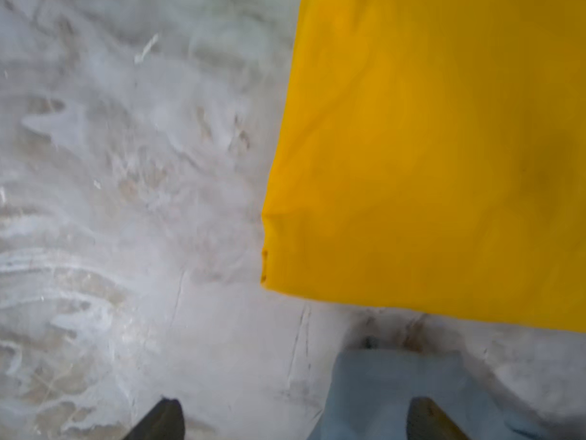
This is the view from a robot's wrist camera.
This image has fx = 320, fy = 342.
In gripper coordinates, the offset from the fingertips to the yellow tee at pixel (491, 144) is 0.105 m right, 0.048 m up and 0.116 m forward.
